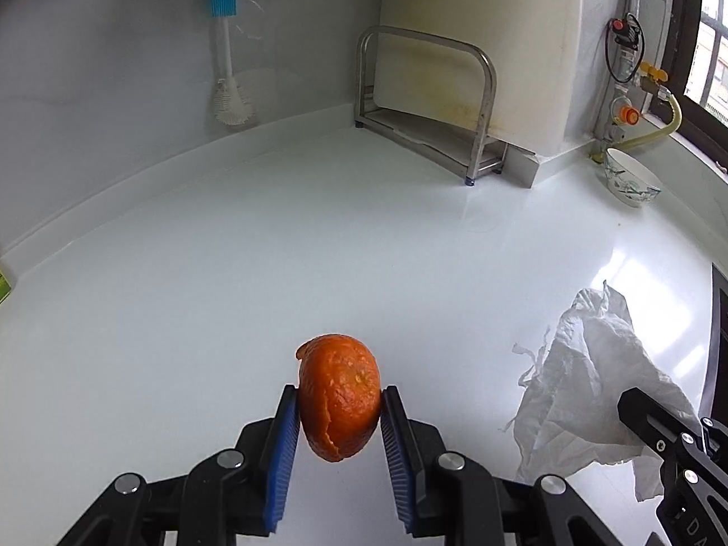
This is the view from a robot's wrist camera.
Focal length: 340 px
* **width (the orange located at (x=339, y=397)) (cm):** 2.7
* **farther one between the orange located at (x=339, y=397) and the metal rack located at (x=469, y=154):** metal rack
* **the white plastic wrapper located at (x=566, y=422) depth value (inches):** 5.1
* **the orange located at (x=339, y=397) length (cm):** 4.4
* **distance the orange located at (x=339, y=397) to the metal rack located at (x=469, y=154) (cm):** 37.7
